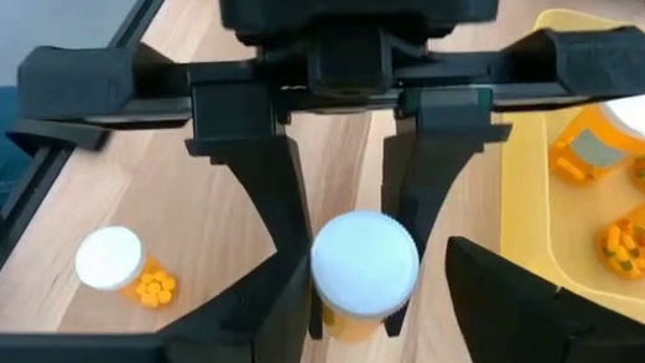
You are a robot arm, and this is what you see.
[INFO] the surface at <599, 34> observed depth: 112 mm.
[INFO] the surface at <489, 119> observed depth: 119 mm.
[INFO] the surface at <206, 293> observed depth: 225 mm.
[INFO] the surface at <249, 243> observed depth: 239 mm.
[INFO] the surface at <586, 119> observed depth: 232 mm.
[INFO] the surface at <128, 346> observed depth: 36 mm.
